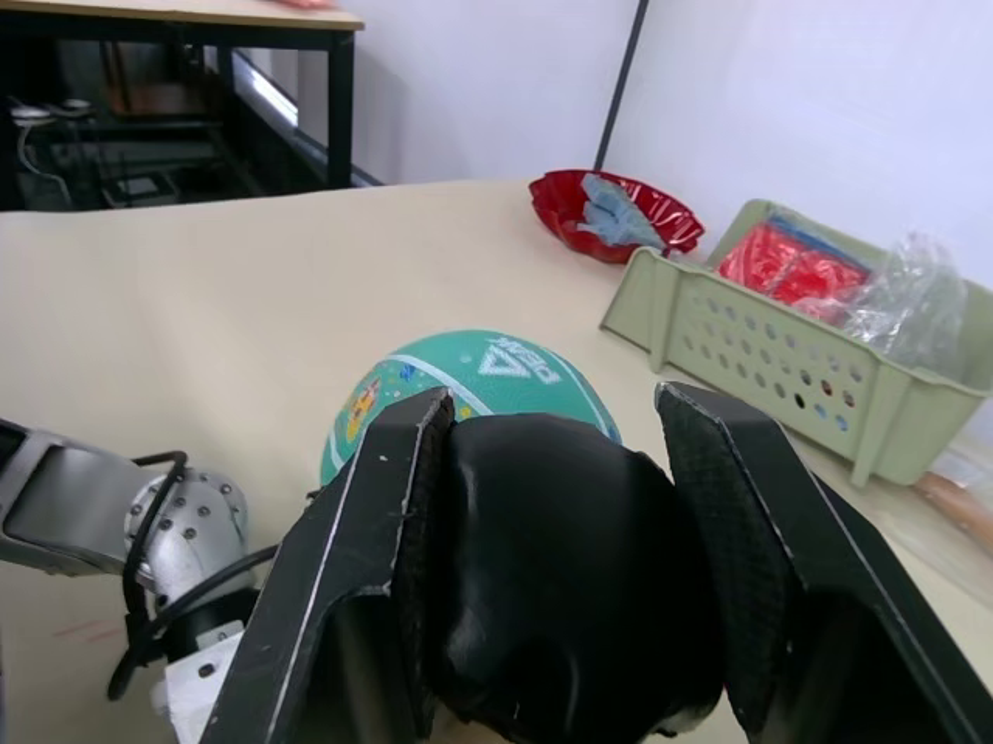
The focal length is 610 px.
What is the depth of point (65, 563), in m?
0.29
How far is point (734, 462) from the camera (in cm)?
6.7
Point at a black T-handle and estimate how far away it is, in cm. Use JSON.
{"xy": [551, 575], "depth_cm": 6.7}
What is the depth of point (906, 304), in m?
0.54
